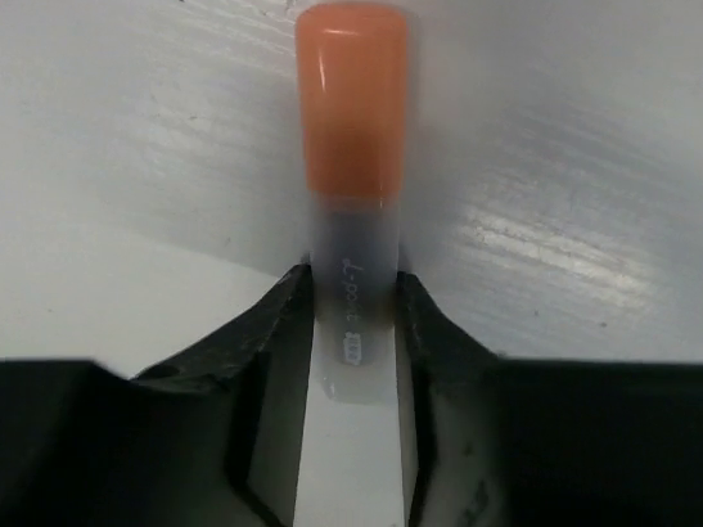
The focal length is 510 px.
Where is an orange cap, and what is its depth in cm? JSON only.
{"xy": [351, 44], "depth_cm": 10.0}
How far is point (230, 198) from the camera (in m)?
0.140
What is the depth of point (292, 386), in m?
0.105
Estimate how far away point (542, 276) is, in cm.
15.0
